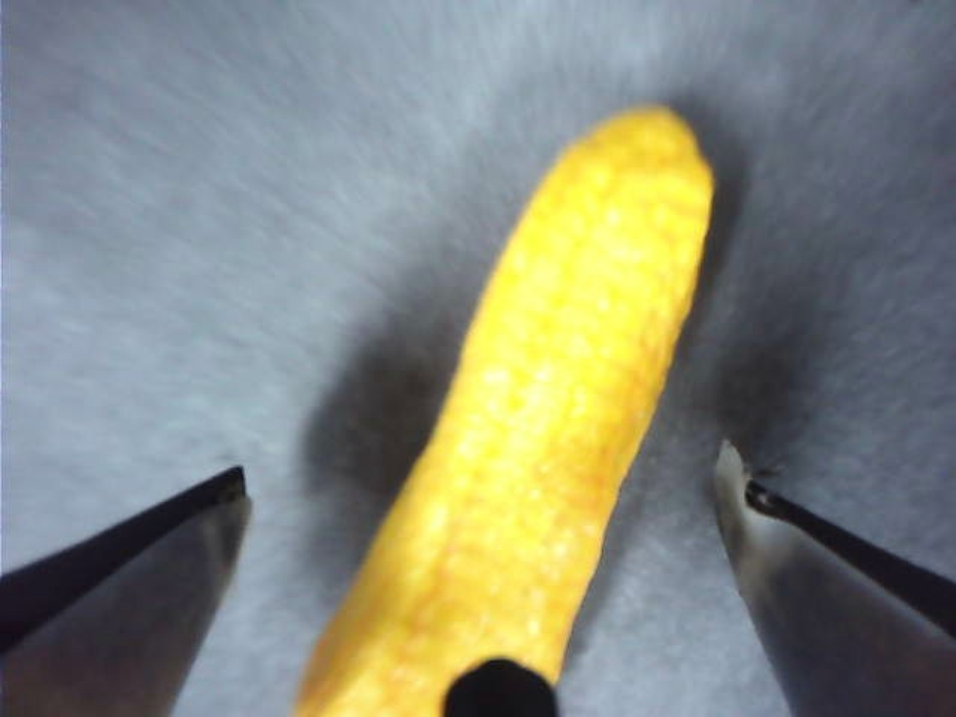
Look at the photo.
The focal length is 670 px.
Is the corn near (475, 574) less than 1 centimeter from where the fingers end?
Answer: no
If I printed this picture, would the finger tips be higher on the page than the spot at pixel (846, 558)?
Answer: yes
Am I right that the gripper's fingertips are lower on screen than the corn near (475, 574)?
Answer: no
